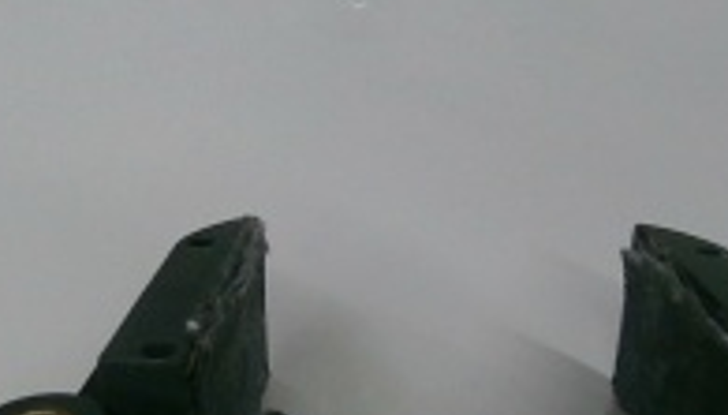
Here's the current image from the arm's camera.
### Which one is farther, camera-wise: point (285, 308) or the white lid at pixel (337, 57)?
The white lid at pixel (337, 57).

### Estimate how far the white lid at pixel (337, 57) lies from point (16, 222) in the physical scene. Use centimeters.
7.0 cm.

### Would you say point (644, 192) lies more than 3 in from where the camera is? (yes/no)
Yes.

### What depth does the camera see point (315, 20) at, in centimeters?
17.6 cm.

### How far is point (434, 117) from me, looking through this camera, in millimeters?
154 mm.

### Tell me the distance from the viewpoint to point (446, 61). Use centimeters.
16.7 cm.

